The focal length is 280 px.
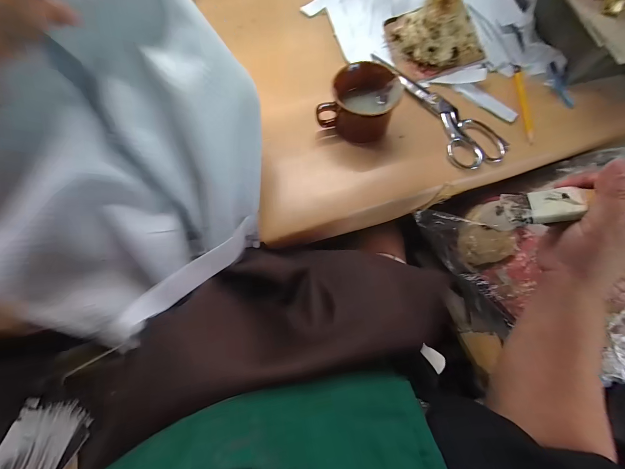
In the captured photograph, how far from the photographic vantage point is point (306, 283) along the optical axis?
0.311m

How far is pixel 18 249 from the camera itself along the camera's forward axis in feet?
0.842

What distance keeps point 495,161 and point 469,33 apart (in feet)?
0.685

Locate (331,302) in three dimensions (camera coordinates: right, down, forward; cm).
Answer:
(2.0, 7.3, 30.0)

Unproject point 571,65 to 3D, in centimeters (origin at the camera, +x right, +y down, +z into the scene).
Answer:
(37.2, -24.2, 40.0)

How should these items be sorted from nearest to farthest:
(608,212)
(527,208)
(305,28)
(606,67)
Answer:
(608,212) → (527,208) → (606,67) → (305,28)

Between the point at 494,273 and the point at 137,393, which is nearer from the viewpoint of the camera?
the point at 137,393

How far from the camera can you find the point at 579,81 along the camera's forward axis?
40.3cm

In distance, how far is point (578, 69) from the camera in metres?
0.395

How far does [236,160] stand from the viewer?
0.968 ft

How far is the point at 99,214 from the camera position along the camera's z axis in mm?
276

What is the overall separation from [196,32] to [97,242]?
220 millimetres

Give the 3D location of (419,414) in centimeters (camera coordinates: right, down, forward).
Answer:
(6.8, 11.4, 17.7)

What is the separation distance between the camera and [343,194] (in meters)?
0.394

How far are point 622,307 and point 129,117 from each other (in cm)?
57.1

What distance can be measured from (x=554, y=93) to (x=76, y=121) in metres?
0.599

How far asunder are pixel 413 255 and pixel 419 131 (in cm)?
31.4

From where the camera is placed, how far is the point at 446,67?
42.7 centimetres

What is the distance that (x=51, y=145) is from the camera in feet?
0.841

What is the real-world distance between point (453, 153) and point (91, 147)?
1.381ft

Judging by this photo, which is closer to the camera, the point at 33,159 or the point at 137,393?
the point at 137,393

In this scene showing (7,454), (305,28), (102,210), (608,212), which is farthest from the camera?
(7,454)

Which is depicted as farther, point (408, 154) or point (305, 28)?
point (305, 28)
